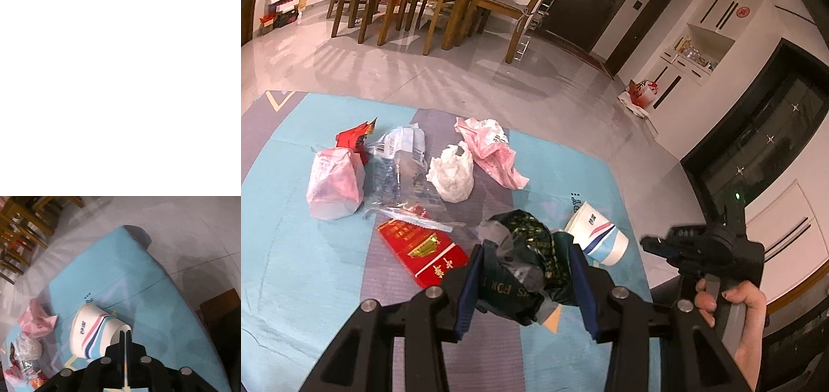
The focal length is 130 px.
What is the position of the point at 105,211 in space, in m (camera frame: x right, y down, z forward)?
(-0.136, -0.715, 0.948)

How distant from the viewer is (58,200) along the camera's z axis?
5.140ft

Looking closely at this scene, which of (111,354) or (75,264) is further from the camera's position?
(75,264)

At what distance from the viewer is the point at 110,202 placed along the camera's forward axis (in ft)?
3.250

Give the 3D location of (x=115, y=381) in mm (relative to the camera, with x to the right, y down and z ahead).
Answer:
(-3, 53, 65)

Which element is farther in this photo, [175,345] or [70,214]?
[70,214]

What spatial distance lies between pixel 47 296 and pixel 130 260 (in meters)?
0.236

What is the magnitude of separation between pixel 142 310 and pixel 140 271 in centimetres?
6.6

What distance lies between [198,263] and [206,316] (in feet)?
1.036

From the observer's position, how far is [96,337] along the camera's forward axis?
6.03 inches

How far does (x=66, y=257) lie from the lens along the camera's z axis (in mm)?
912

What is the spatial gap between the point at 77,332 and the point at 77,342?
0.013 meters

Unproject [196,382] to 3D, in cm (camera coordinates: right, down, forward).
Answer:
(4.1, 4.7, 4.9)

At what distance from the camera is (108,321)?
16.0cm

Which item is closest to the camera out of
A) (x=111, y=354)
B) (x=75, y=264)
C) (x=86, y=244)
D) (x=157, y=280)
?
(x=111, y=354)

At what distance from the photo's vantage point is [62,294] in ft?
0.905

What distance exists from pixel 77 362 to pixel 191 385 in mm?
205

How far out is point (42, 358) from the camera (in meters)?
0.242

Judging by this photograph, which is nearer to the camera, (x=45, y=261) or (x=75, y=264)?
(x=75, y=264)

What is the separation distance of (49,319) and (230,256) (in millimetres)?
720

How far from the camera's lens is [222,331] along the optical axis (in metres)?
0.212

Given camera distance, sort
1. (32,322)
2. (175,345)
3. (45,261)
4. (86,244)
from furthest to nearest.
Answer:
(45,261)
(86,244)
(32,322)
(175,345)

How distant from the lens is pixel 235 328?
18.3 cm
